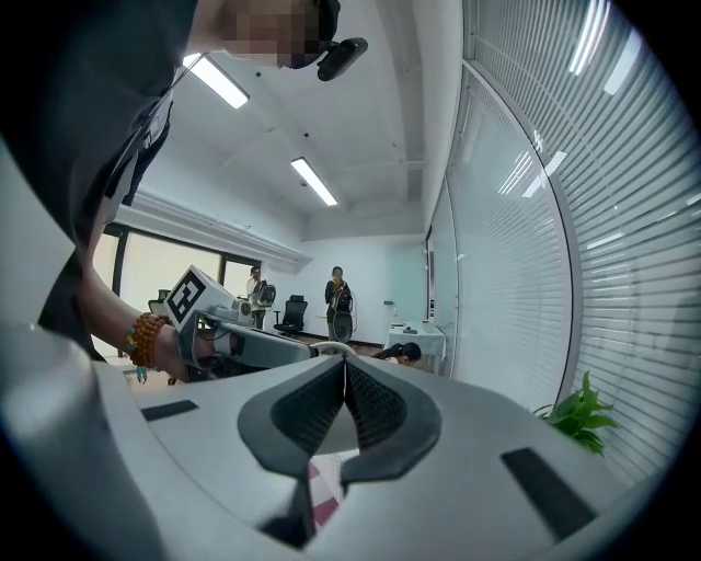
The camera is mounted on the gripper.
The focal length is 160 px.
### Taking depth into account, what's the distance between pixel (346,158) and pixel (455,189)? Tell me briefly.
I'd say 1.97 m.

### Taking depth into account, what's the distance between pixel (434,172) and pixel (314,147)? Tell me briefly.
I'd say 1.79 m.

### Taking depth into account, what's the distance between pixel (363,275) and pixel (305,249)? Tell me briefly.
I'd say 1.71 m.

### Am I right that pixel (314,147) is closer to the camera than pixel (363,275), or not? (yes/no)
yes

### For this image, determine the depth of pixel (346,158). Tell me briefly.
Approximately 2.40 m.

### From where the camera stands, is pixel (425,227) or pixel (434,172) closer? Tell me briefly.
That would be pixel (434,172).

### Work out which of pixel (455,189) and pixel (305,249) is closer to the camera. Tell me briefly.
Pixel (455,189) is the nearer one.

